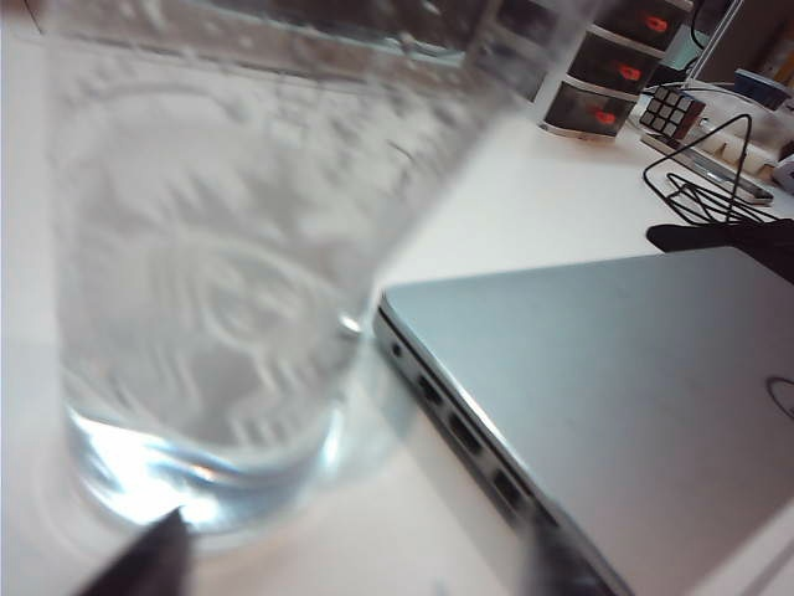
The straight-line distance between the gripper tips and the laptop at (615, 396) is fourteen centimetres.
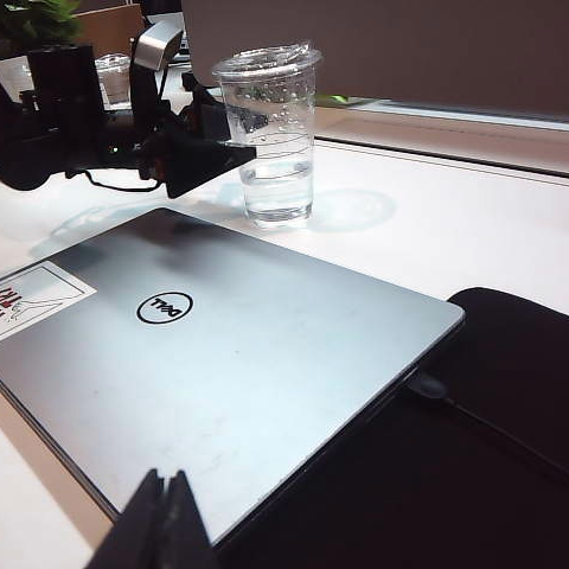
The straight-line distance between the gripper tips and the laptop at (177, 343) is twenty-four centimetres.
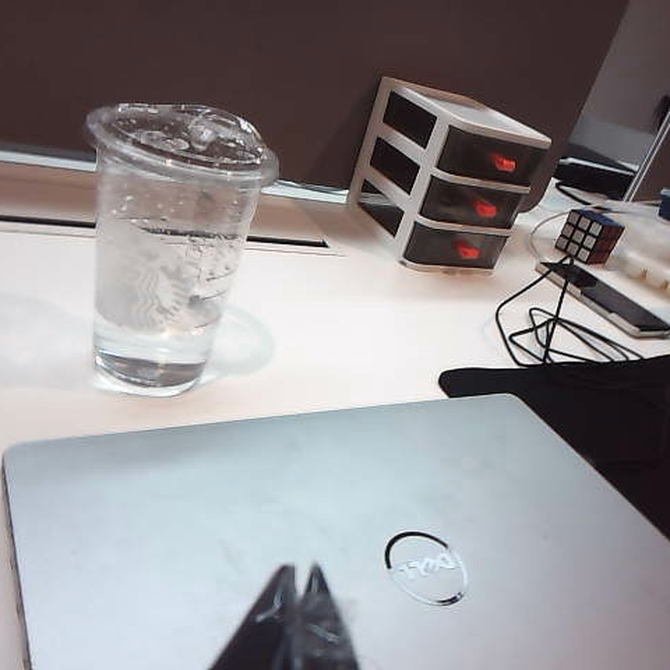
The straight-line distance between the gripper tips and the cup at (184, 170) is twenty-four centimetres.
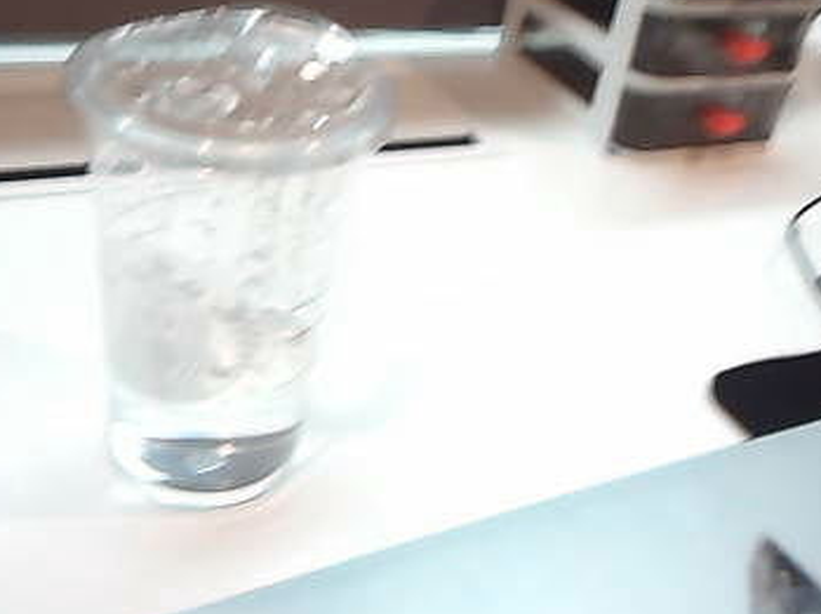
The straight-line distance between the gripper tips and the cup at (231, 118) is twenty-one centimetres.
